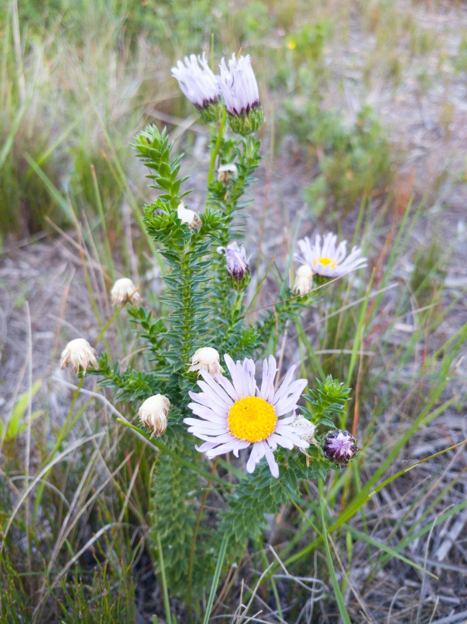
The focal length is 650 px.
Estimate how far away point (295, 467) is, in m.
0.21
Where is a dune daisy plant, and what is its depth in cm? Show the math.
Location: (219, 351)
Opposite edges: (197, 609), (201, 58)
Span in pixels = √((201 - 197)² + (609 - 58)²) = 551 px
Actual span ≈ 19.4 cm
Distance = focal length · actual span / span in pixels = 650 · 19.4 / 551 = 22.9 cm
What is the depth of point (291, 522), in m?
0.30
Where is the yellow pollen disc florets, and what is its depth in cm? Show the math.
Location: (252, 419)
Opposite edges: (227, 418), (276, 420)
Span in pixels = √((276 - 227)² + (420 - 418)²) = 49 px
Actual span ≈ 1.6 cm
Distance = focal length · actual span / span in pixels = 650 · 1.6 / 49 = 21.2 cm
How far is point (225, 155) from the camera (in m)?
0.24
